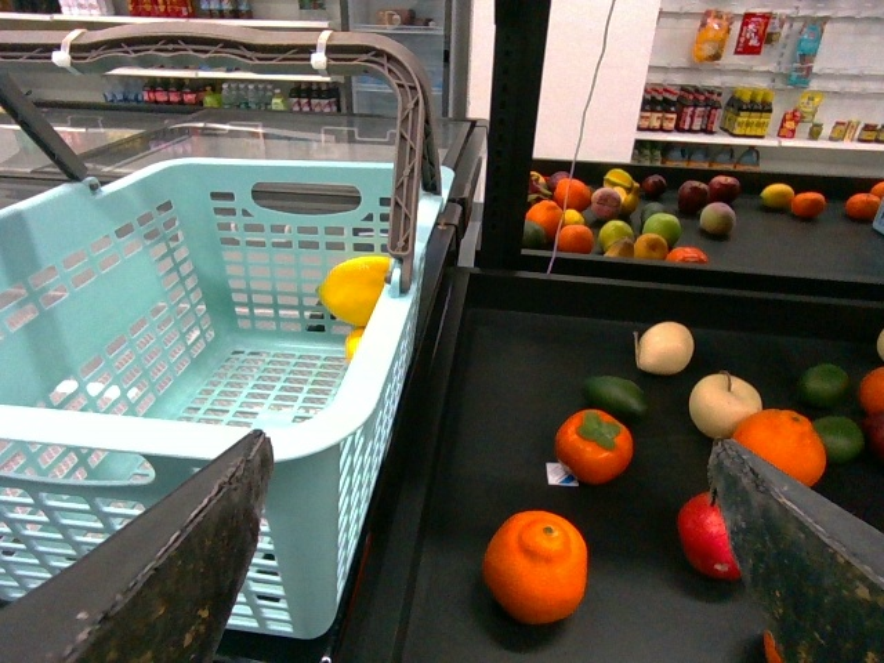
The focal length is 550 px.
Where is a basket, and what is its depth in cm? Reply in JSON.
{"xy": [209, 433], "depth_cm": 18.3}
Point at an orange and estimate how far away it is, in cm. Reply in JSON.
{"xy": [535, 564], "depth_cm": 44.4}
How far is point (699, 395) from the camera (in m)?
0.697
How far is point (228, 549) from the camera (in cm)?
8.4
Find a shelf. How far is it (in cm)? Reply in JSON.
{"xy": [470, 401], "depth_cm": 73.9}
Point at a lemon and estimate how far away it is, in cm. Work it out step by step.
Pixel: (357, 289)
Endpoints: (336, 318), (369, 255)
Span in the image = sqrt((369 - 336)^2 + (318 - 255)^2) = 71 px
Physical span: about 6.4 cm
Depth = focal length * physical span / span in the image = 550 * 6.4 / 71 = 49.6 cm
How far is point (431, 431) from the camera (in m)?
0.580
